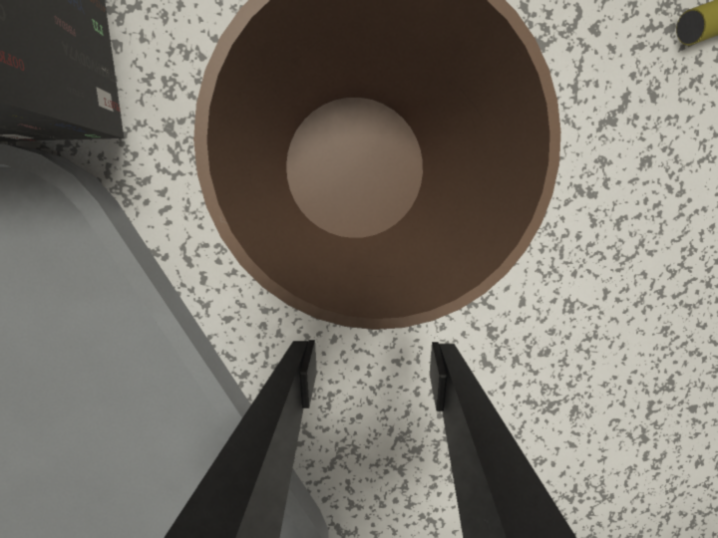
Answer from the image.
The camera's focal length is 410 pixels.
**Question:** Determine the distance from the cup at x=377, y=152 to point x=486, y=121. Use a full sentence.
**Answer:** The vector from the cup at x=377, y=152 to point x=486, y=121 has a length of 5.6 cm.

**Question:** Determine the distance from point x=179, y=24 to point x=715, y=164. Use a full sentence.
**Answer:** The vector from point x=179, y=24 to point x=715, y=164 has a length of 24.8 cm.

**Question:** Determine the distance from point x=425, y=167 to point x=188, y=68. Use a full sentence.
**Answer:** The vector from point x=425, y=167 to point x=188, y=68 has a length of 10.4 cm.

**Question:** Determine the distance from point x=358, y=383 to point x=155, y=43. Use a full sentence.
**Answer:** The vector from point x=358, y=383 to point x=155, y=43 has a length of 16.8 cm.

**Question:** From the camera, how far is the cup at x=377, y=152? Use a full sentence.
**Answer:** The camera sees the cup at x=377, y=152 at a depth of 17.6 cm.

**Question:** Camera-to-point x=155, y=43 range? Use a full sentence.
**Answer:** The distance from the camera to point x=155, y=43 is 16.3 cm.

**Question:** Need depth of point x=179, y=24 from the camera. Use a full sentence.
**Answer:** The estimated depth of point x=179, y=24 from the camera is 16.3 cm.

